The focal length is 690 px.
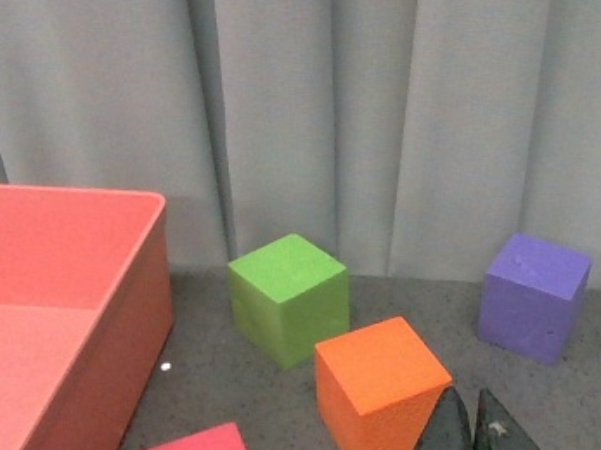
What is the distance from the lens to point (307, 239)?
56.5 centimetres

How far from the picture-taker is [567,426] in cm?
42.2

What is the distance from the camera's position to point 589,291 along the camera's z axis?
551mm

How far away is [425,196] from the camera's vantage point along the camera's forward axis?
1.710ft

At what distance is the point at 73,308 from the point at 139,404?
0.399 ft

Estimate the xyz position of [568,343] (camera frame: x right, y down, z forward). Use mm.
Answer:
(201, 88, 493)

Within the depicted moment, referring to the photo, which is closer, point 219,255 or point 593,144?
point 593,144

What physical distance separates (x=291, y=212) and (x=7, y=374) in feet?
0.754

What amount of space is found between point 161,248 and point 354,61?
0.186 meters

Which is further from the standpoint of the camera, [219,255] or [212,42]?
[219,255]

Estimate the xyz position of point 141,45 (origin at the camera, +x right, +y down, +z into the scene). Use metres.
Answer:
(-0.106, -0.121, 0.501)

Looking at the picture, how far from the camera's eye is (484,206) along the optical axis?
0.520 m

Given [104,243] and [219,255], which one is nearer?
[104,243]

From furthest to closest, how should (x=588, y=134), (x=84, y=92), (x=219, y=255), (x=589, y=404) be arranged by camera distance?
(x=219, y=255) → (x=84, y=92) → (x=588, y=134) → (x=589, y=404)

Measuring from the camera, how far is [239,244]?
573 millimetres

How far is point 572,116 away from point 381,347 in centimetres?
22.6

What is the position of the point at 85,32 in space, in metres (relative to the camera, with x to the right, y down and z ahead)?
(-0.143, -0.130, 0.504)

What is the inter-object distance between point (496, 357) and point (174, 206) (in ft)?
0.911

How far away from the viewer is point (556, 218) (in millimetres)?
530

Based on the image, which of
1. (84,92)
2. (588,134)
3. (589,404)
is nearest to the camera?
(589,404)

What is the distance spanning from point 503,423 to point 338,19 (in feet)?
1.419

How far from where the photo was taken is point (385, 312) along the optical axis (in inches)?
21.06

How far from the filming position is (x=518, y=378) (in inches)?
18.28
